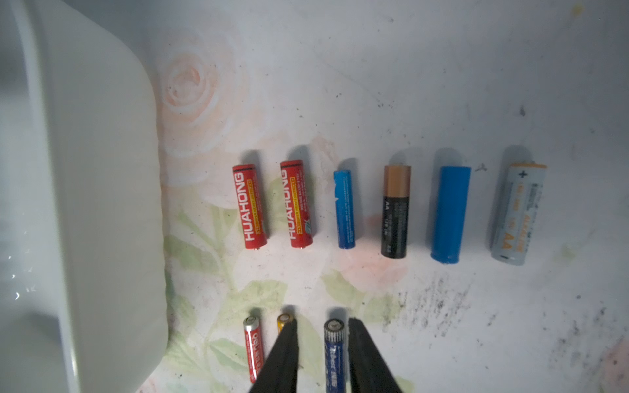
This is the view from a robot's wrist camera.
In its own camera frame, must the tool tip rise or drop to point straight at the dark blue battery at (334, 353)?
Answer: down
i need the depth for the dark blue battery at (334, 353)
In inches, please. Digits only.
Answer: 5.5
What lateral correction lines the TCP up with the dark blue battery at (334, 353), in inches? Digits only. Positive means right.
Answer: 0.5
